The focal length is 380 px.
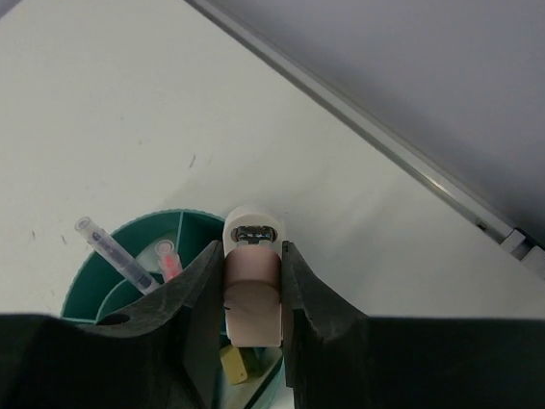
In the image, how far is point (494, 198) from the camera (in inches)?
12.33

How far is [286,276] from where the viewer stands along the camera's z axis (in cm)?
11.1

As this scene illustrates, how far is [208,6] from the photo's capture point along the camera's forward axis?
0.436 m

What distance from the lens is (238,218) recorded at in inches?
6.02

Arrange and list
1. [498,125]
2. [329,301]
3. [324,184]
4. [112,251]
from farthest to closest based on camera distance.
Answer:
[324,184], [498,125], [112,251], [329,301]

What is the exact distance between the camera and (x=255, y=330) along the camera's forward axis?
0.148 metres

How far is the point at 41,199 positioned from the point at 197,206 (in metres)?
0.173

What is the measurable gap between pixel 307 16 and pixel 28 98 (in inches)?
13.03

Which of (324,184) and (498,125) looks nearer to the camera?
(498,125)

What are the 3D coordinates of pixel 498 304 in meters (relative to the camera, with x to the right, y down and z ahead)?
(0.167, 0.074, 0.280)

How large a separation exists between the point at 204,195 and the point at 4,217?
220mm

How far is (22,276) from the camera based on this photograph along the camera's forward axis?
1.181 feet

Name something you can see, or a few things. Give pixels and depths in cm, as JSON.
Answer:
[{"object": "pink-white mini stapler", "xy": [254, 307], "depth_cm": 14.0}, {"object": "yellow-brown block", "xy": [237, 365], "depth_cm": 22.4}, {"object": "pink-red pen", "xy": [169, 260], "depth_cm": 16.8}, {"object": "teal cup", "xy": [144, 227], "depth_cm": 25.1}, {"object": "grey pen", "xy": [116, 254], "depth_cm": 18.5}]

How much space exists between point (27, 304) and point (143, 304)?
0.342 metres

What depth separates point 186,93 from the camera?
390 millimetres

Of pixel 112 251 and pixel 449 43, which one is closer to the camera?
pixel 112 251

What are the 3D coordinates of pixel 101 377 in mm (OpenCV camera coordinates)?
(-21, 22, 46)

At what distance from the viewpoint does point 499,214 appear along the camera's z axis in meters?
0.311
